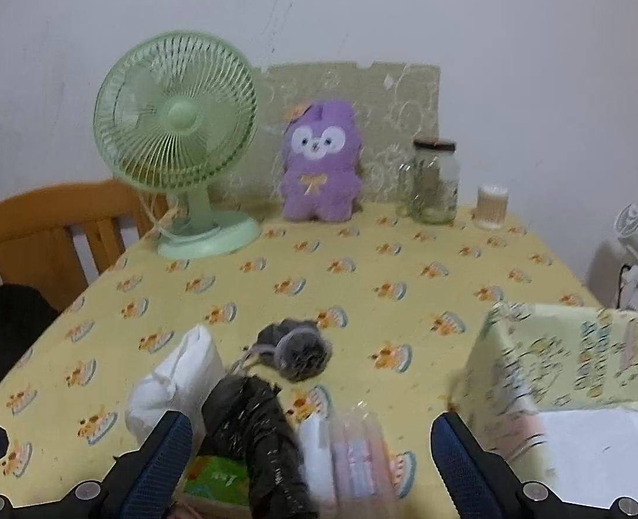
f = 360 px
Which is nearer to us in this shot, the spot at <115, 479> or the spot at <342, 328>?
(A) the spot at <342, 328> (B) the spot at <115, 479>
B
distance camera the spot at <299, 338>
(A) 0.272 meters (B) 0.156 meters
A
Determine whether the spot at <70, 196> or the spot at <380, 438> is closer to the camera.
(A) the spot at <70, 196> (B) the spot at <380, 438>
B
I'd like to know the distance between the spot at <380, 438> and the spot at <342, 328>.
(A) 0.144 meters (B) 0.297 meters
A
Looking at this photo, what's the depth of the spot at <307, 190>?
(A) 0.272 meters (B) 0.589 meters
B
